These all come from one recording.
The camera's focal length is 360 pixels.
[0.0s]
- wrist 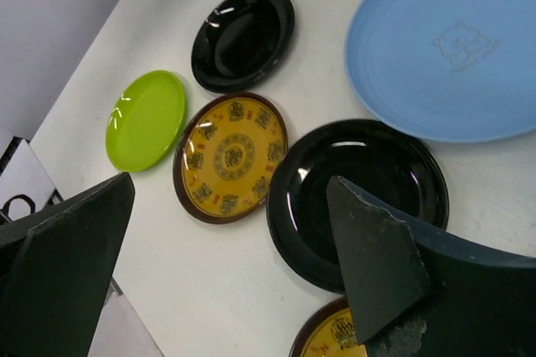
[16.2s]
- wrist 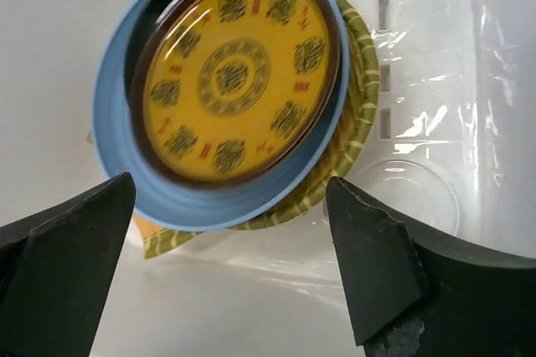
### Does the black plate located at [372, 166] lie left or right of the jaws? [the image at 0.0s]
Right.

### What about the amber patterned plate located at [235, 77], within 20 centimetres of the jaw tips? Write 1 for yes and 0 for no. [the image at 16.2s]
1

